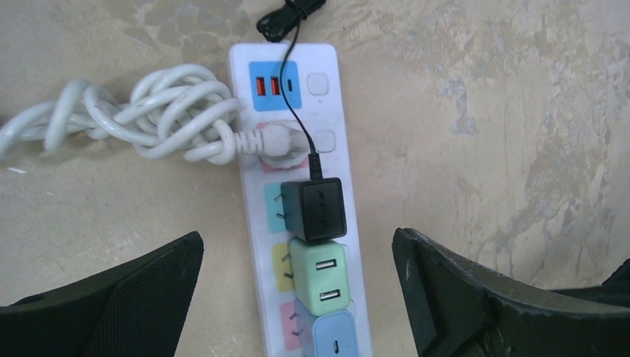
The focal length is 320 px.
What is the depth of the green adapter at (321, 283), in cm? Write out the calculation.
Real size ≈ 4.1 cm
Edges: (316, 243), (325, 314)
Size in pixels = sqrt((325 - 316)^2 + (314 - 243)^2) = 72 px
Depth = focal length * real size / size in pixels = 320 * 4.1 / 72 = 18.2 cm
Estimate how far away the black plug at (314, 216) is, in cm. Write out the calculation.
Real size ≈ 3.6 cm
Edges: (310, 180), (317, 241)
Size in pixels = sqrt((317 - 310)^2 + (241 - 180)^2) = 61 px
Depth = focal length * real size / size in pixels = 320 * 3.6 / 61 = 18.9 cm
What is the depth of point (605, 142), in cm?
37.1
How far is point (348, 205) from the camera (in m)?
0.24
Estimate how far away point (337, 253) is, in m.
0.19
